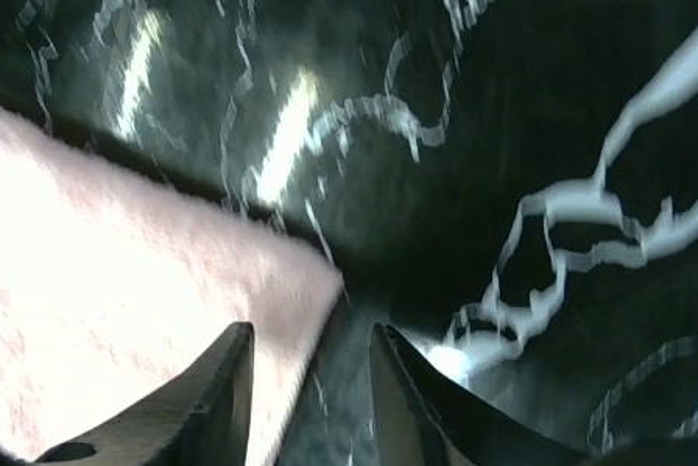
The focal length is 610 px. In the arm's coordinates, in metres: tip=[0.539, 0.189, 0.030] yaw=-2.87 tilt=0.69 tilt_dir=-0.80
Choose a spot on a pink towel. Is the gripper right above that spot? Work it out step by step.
Pink towel: pixel (11, 287)
Going straight down, the gripper lands at: (335, 311)
Gap right in the picture ≈ -0.118 m
Gap up in the picture ≈ -0.008 m (as if seen from straight overhead; perspective puts the point's pixel above the landing spot)
Picture right, in the arm's axes = (cos(yaw), sin(yaw)) = (cos(-2.87), sin(-2.87)) = (-0.963, -0.268)
Picture up, in the arm's axes = (-sin(yaw), cos(yaw)) = (0.268, -0.963)
Move = gap right * picture right + gap up * picture up = -0.118 * (-0.963, -0.268) + (-0.008) * (0.268, -0.963) = (0.111, 0.039) m
Target = tip + move = (0.539, 0.189) + (0.111, 0.039) = (0.650, 0.228) m
Distance to move = sqrt(0.111^2 + 0.039^2) = 0.118 m
Lined up (within 0.02 m)? 0.118 >= 0.02, so no
